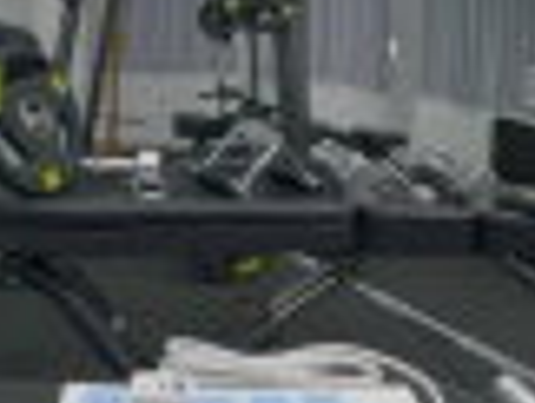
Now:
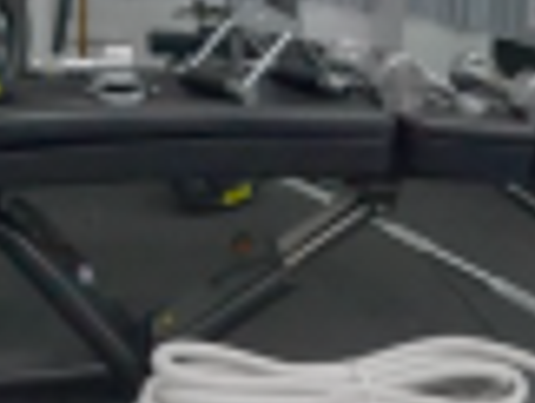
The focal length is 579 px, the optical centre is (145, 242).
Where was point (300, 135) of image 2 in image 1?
[280, 222]
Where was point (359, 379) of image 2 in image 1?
[276, 362]
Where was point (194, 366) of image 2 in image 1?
[192, 352]
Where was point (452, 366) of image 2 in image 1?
[332, 359]
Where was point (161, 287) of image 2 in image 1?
hidden
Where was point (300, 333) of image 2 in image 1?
hidden
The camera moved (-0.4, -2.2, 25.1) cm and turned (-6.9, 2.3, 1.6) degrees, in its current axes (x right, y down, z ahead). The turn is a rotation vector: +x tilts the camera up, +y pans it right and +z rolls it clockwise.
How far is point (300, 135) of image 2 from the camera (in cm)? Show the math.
In image 1: (280, 222)
Lens distortion: too large to triangulate
Depth by eye ≈ 63.6 cm
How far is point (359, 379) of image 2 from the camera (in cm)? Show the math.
In image 1: (276, 362)
Lens distortion: too large to triangulate
Depth by eye ≈ 25.4 cm
